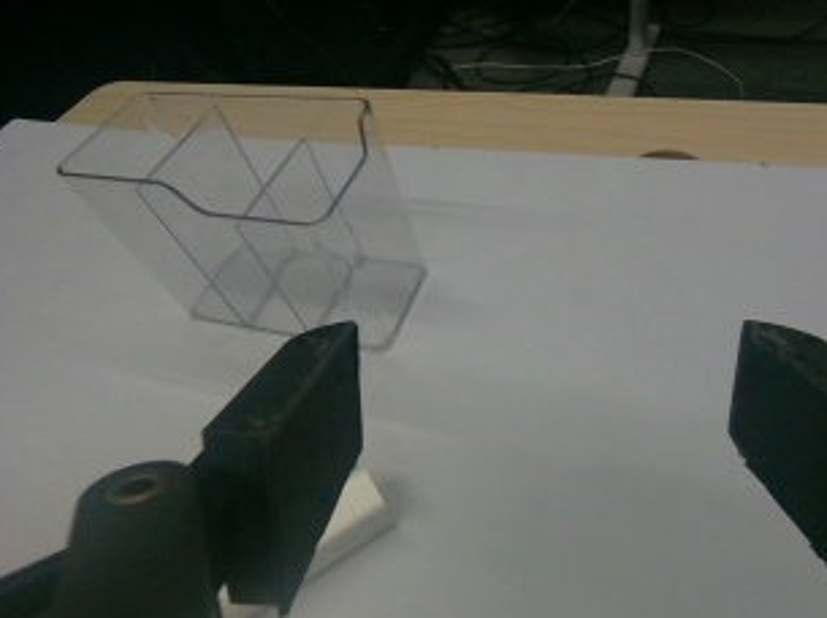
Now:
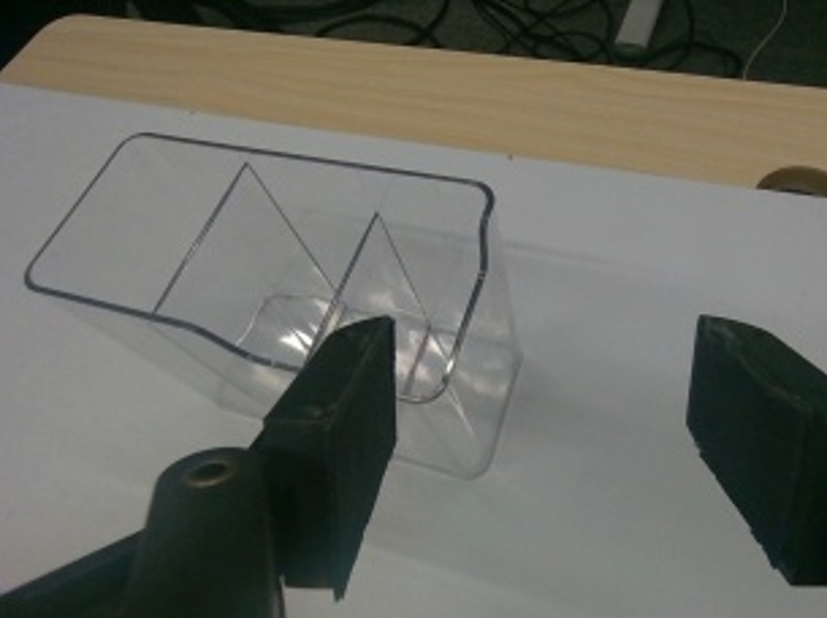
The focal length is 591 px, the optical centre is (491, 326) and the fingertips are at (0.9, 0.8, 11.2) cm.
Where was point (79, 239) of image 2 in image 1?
[97, 151]
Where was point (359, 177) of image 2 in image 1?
[288, 105]
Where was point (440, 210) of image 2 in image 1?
[338, 120]
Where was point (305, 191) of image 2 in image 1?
[252, 118]
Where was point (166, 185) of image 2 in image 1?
[160, 125]
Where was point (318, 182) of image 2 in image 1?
[262, 112]
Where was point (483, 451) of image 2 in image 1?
[388, 333]
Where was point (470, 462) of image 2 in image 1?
[375, 341]
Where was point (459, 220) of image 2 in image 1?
[348, 124]
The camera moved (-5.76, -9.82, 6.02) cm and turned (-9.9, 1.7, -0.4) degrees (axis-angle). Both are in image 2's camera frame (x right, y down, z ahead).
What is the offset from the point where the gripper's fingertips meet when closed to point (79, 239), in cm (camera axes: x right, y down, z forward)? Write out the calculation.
In image 1: (97, 151)
Lens distortion: small
Without the rotation = (97, 151) rotated by (9.9, -1.7, 0.4) degrees = (43, 24)
Parallax in y = 24 - 239 = -215 px
Pixels from centre = 24 - 326 = -302 px
Depth = (focal length * move down - pixels from centre * move ahead) / parallax = (591 * (-9.82) - (-302) * 6.02) / (-215) = (-5803.62 - (-1818.04)) / (-215) = -3985.58 / (-215) = 18.5 cm
Right of the camera = (x - centre x) * depth / focal length = (79 - 491) * 18.5 / 591 = -12.9 cm
Down from the camera = (y - centre y) * depth / focal length = (239 - 326) * 18.5 / 591 = -2.7 cm
Offset = (right, down, depth) - fingertips = (-12.9, -2.7, 18.5) - (0.9, 0.8, 11.2) = (-13.8, -3.5, 7.3) cm
Between the fingers? no
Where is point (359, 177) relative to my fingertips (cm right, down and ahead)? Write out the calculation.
In image 1: (288, 105)
Lens distortion: small
Without the rotation = (288, 105) rotated by (9.9, -1.7, 0.4) degrees = (252, -26)
Parallax in y = -26 - 177 = -203 px
Pixels from centre = -26 - 326 = -352 px
Depth = (focal length * move down - pixels from centre * move ahead) / parallax = (591 * (-9.82) - (-352) * 6.02) / (-203) = (-5803.62 - (-2119.04)) / (-203) = -3684.58 / (-203) = 18.2 cm
Right of the camera = (x - centre x) * depth / focal length = (359 - 491) * 18.2 / 591 = -4.1 cm
Down from the camera = (y - centre y) * depth / focal length = (177 - 326) * 18.2 / 591 = -4.6 cm
Offset = (right, down, depth) - fingertips = (-4.1, -4.6, 18.2) - (0.9, 0.8, 11.2) = (-5.0, -5.4, 7.0) cm
Between the fingers? no
